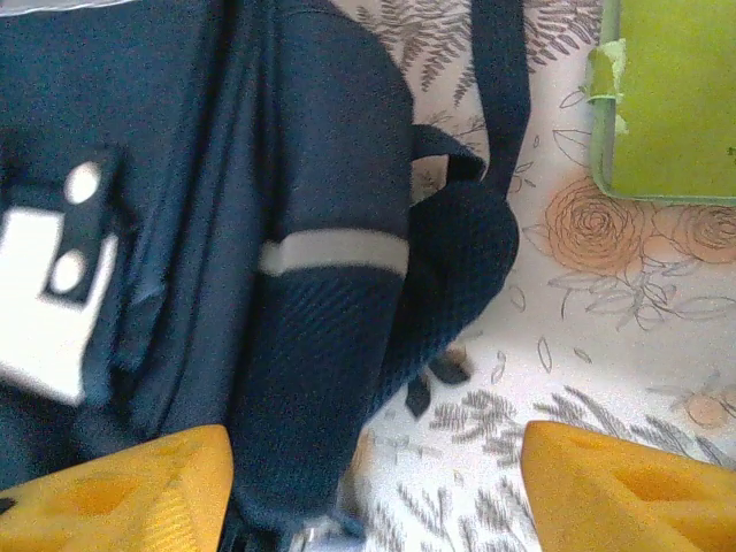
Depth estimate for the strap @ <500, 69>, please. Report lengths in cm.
20.6 centimetres from the camera.
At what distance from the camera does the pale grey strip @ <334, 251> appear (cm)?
It's 13.4 centimetres away.
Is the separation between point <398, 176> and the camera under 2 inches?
No
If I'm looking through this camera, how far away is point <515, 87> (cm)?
I'd estimate 20.2 centimetres.
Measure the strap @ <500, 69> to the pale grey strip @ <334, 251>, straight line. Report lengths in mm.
roughly 134 millimetres
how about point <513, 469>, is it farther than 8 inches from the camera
No
